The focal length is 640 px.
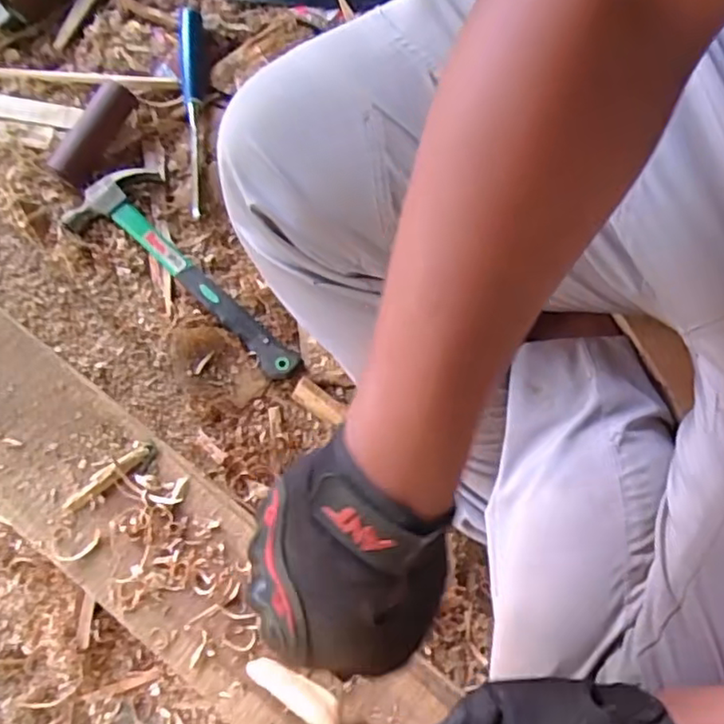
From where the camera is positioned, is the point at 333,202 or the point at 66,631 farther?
the point at 66,631

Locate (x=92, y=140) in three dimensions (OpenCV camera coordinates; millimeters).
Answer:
(-269, -221, 635)

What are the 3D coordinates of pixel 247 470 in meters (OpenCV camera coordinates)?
(-0.104, 0.099, 0.578)

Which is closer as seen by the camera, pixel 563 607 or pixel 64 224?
pixel 563 607

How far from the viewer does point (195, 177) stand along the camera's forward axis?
25.19 inches

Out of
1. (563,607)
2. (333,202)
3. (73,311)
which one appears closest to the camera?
(563,607)

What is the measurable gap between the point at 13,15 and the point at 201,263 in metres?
0.358

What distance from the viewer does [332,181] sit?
41.7 cm

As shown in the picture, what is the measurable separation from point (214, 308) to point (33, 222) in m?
0.197

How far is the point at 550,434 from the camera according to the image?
0.444 meters

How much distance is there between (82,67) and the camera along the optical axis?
0.666 meters

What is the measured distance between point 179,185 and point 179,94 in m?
0.099

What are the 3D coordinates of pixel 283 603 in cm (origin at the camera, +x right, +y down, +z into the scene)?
(-3.7, 11.4, 30.1)

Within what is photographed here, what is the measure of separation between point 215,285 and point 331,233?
21.5cm

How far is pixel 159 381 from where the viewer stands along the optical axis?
0.603 m

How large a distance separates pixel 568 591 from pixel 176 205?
1.614 ft

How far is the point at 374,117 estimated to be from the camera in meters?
0.406

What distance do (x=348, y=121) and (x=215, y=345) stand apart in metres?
0.254

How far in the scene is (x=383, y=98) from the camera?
0.406m

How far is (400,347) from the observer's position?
267 millimetres

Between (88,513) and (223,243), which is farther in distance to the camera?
(223,243)

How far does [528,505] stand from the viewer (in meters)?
0.422

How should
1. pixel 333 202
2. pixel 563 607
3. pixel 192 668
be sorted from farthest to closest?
pixel 192 668 → pixel 333 202 → pixel 563 607
